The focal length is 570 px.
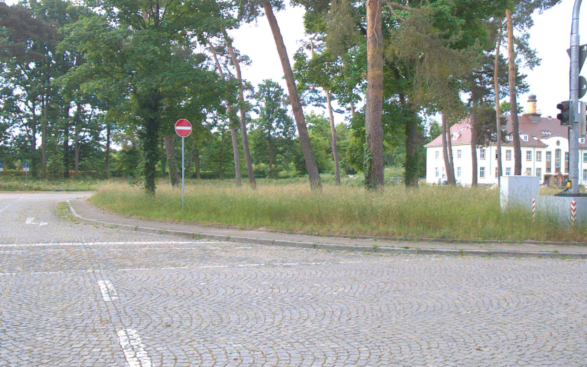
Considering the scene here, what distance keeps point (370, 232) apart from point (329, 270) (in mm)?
5461

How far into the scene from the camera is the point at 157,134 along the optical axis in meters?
24.1

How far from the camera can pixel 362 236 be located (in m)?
15.0

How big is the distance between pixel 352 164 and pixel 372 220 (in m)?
13.5

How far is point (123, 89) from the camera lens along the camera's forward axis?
21.6 meters

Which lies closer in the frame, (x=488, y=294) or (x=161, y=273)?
(x=488, y=294)

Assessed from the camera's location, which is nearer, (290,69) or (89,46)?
(89,46)

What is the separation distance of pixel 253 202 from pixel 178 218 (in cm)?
283

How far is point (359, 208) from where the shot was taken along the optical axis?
15986mm

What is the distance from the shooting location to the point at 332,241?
46.0ft

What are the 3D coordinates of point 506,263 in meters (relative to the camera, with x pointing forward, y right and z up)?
(10.96, 4.07, -1.45)

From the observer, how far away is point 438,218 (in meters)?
15.2

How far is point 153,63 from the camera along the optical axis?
909 inches

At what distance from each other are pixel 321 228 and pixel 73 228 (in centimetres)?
784

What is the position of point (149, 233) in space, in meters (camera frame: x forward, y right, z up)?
(16.67, -4.23, -1.40)

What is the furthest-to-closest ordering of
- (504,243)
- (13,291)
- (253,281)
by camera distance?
(504,243) → (253,281) → (13,291)

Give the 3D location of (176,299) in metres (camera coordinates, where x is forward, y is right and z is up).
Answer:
(7.24, -1.49, -1.40)

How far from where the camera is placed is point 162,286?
26.4ft

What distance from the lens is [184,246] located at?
13.2 m

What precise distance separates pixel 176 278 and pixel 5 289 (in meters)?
2.37

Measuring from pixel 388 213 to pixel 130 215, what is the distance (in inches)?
404

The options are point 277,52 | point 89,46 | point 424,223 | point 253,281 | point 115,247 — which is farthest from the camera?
point 277,52

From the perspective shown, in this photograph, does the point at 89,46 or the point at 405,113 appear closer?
the point at 89,46
